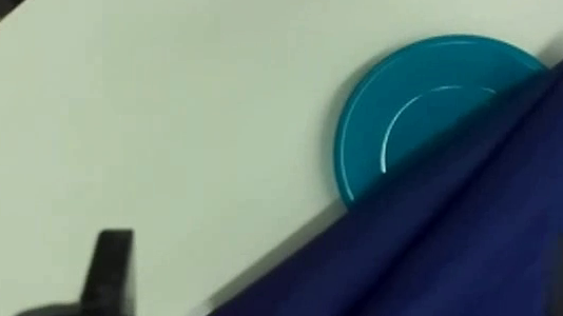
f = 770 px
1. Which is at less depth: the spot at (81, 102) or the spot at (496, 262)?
The spot at (496, 262).
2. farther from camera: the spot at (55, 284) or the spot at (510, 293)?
The spot at (55, 284).
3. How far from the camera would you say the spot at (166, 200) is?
352 millimeters.
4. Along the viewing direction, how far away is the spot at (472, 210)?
310 millimeters.
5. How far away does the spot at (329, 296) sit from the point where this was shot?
313 millimeters.
